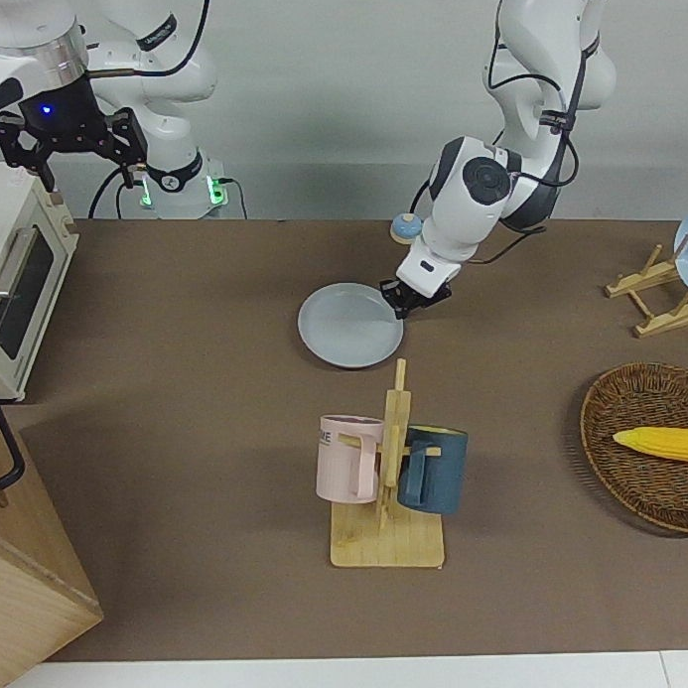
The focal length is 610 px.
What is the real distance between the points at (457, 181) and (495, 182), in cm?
5.0
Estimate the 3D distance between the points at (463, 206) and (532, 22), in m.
0.262
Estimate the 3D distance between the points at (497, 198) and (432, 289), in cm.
16.1
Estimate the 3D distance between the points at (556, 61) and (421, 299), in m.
0.405
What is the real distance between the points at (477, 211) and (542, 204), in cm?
13.6
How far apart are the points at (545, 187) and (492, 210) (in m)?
0.126
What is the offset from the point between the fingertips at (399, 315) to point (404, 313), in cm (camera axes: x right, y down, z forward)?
0.7, -0.3, -2.6
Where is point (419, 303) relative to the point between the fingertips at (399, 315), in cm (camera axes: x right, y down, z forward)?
2.9, -1.9, -6.3
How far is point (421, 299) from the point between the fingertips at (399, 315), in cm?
8.2
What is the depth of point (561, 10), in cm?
79.9
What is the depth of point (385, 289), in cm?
100.0
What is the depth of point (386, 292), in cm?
99.7
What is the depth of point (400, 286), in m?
0.988
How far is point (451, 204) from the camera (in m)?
0.812
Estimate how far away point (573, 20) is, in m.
0.811
